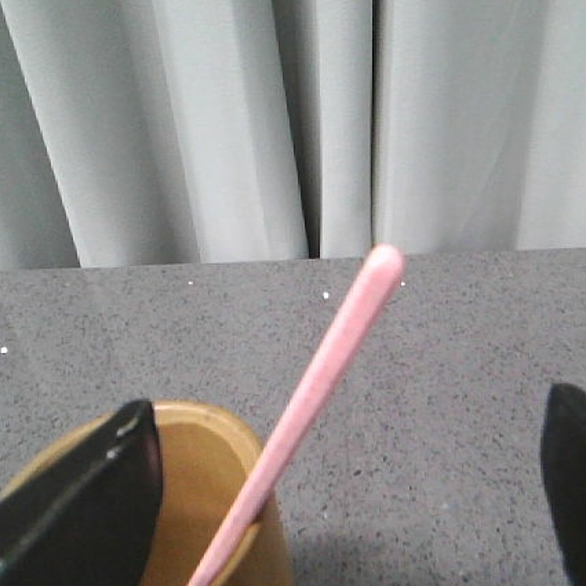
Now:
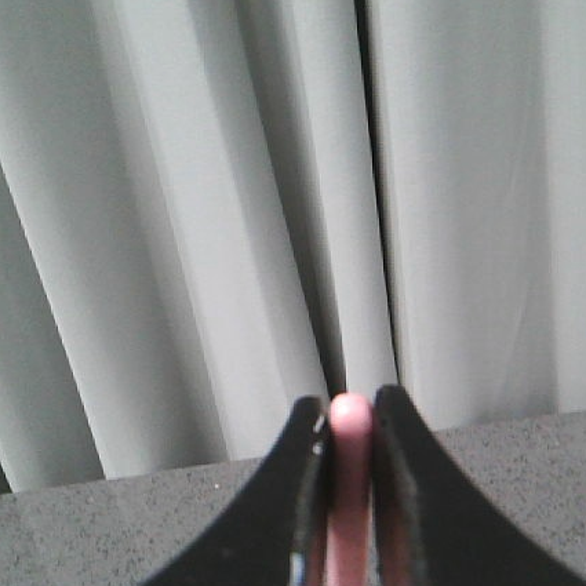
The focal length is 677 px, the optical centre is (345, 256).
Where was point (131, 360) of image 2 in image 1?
[110, 156]
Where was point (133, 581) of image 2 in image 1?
[109, 355]
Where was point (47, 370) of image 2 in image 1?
[23, 157]
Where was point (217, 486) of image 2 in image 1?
[190, 283]
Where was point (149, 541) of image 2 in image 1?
[125, 323]
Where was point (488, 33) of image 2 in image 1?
out of view
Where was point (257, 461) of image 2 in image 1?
[229, 265]
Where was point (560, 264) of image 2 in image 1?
[544, 107]
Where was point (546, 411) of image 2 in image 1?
[506, 245]
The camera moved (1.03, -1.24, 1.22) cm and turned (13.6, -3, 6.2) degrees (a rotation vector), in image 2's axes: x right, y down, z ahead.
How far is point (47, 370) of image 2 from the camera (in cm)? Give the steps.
Same point in image 1: (23, 157)
Lens distortion: small
Without the rotation = (23, 157) rotated by (-13.6, 3, -6.2) degrees = (66, 351)
Parallax in x = 66 - 47 = 19 px
Pixels from centre = 66 - 345 = -279 px
Depth = (focal length * move right - pixels from centre * move ahead) / parallax = (677 * 1.03 - (-279) * 1.22) / 19 = (697.31 - (-340.38)) / 19 = 1037.69 / 19 = 54.6 cm
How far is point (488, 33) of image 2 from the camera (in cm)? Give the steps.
Same point in image 1: out of view, so can't triangulate
Estimated depth: about 43.4 cm
